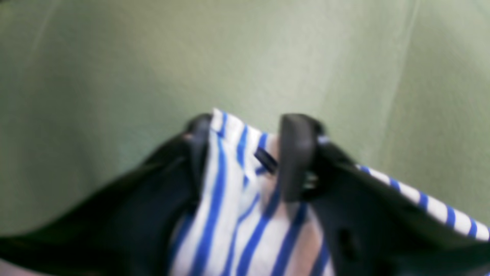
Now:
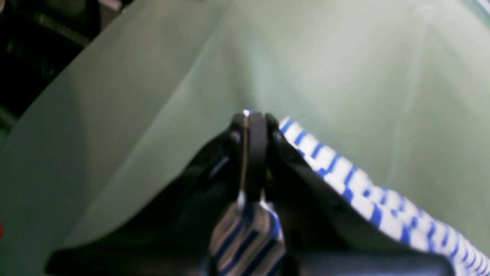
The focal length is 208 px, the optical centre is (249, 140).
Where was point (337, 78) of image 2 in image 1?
[254, 83]
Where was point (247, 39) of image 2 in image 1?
[102, 47]
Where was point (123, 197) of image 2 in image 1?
out of view
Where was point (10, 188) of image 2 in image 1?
out of view
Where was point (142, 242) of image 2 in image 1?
on the gripper
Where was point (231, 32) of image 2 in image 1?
[77, 42]
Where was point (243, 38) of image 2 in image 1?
[95, 48]
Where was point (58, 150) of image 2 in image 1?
out of view
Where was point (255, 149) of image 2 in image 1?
moved
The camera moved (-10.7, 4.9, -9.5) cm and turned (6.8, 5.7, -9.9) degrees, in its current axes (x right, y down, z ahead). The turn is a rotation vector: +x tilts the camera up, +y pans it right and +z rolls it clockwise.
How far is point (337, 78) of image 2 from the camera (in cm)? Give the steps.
Same point in image 1: (254, 83)
Lens distortion: small
Without the rotation = (254, 83) rotated by (-6.8, -5.7, 9.9) degrees = (241, 109)
Disparity in x = 241 - 337 = -96 px
Pixels from centre = 241 - 249 = -8 px
Depth = (focal length * move right - pixels from centre * move ahead) / disparity = (208 * (-10.7) - (-8) * (-9.5)) / (-96) = (-2225.6 - 76) / (-96) = -2301.6 / (-96) = 24.0 cm
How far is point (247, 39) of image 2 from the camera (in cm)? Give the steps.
Same point in image 1: (102, 47)
Lens distortion: small
Without the rotation = (102, 47) rotated by (-6.8, -5.7, 9.9) degrees = (95, 44)
Disparity in x = 95 - 247 = -152 px
Pixels from centre = 95 - 249 = -154 px
Depth = (focal length * move right - pixels from centre * move ahead) / disparity = (208 * (-10.7) - (-154) * (-9.5)) / (-152) = (-2225.6 - 1463) / (-152) = -3688.6 / (-152) = 24.3 cm
